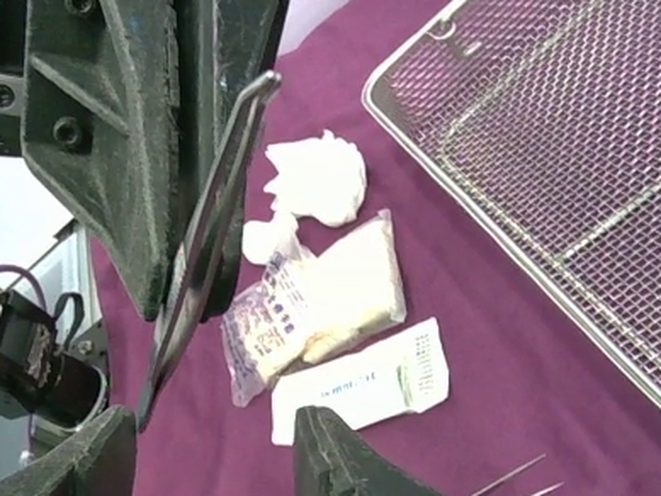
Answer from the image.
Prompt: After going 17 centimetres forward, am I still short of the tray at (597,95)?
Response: yes

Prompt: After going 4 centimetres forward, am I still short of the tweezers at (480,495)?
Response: yes

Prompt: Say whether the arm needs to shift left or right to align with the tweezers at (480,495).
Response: right

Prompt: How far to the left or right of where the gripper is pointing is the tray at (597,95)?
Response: 235 millimetres right

